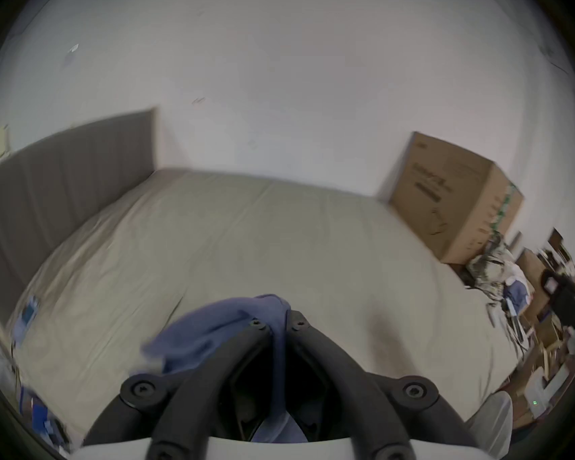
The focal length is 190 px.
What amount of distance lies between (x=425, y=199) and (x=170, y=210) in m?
1.17

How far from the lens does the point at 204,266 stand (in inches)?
17.30

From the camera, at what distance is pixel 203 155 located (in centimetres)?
99.5

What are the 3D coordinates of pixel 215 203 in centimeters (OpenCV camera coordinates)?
(-27.3, -10.0, 69.0)

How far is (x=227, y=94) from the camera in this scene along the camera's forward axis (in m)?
0.81

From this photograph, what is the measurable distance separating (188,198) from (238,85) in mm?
649

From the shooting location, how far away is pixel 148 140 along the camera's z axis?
77.7 cm

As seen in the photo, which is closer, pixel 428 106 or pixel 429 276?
pixel 429 276

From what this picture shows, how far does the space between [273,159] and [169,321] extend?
94.4cm

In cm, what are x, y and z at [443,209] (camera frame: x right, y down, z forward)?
(73.2, -9.3, 70.4)

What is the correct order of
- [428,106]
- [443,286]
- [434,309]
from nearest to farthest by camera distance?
[434,309]
[443,286]
[428,106]

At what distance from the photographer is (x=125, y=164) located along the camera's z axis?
0.64 m

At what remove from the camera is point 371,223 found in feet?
2.69

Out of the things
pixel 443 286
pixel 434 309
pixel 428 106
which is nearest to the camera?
pixel 434 309

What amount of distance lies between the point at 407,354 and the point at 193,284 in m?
0.53

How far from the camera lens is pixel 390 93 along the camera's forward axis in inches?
30.90

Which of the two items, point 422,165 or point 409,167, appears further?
point 409,167

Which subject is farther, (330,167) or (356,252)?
(330,167)

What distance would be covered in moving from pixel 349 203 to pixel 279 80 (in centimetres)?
73.4

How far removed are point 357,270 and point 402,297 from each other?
16.3 centimetres

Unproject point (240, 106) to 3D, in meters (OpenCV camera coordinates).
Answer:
(-0.243, -0.652, 0.851)

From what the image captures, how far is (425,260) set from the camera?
2.161 ft

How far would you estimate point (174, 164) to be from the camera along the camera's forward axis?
101.0cm
